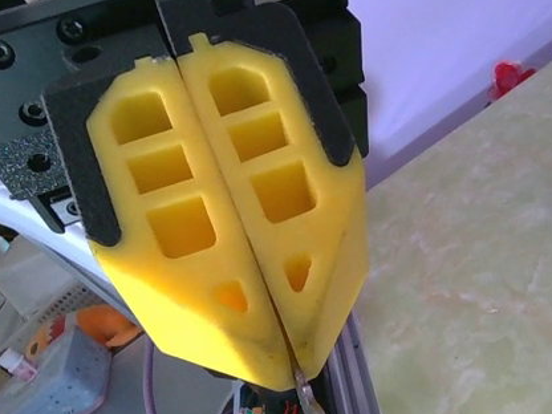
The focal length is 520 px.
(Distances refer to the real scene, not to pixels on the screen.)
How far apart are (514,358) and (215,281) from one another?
1.074 feet

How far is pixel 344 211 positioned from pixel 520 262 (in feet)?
1.22

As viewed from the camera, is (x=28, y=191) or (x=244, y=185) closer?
(x=244, y=185)

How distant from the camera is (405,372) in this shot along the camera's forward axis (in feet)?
1.32

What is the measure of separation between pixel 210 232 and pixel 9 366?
82.0 cm

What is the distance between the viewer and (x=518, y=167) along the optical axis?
1.634 ft

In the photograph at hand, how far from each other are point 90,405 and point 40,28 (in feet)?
2.36

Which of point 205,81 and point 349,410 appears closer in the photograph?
point 205,81

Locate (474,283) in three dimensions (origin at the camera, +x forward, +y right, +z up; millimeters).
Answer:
(423, 168, -64)

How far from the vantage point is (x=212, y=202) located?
0.09 meters

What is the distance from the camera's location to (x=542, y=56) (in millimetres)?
674

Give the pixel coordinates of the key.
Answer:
[305, 397]

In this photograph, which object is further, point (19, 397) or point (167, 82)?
point (19, 397)

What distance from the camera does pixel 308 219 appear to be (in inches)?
3.54

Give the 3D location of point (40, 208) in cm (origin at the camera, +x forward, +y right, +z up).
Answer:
(15.3, -6.7, -0.1)

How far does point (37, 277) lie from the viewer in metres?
0.91

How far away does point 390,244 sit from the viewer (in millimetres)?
548

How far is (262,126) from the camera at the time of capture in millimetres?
99
